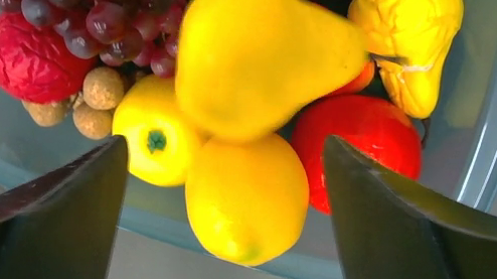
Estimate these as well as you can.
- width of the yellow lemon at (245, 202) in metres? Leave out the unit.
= 0.064
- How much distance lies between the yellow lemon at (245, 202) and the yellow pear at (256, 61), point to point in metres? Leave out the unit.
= 0.070
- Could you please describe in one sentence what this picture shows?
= A gripper's two dark fingers reach over a grey-blue surface holding an assortment of what look like fruits and vegetables, many of them yellow or red.
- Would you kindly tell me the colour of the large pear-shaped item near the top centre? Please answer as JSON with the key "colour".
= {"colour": "yellow"}
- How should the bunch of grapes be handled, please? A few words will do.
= Gently, without squeezing the grapes.
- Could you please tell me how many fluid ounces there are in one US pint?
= There are 16 US fluid ounces in one US pint.
